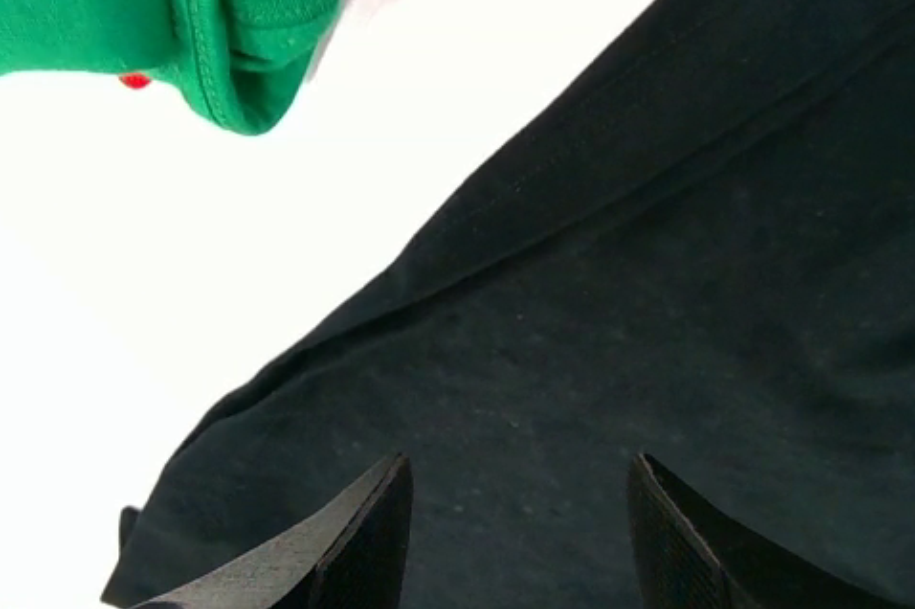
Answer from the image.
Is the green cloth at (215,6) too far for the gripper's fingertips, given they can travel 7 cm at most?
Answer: Yes.
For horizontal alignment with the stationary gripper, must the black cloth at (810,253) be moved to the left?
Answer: Yes.
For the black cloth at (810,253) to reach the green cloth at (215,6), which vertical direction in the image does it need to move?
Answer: Up.
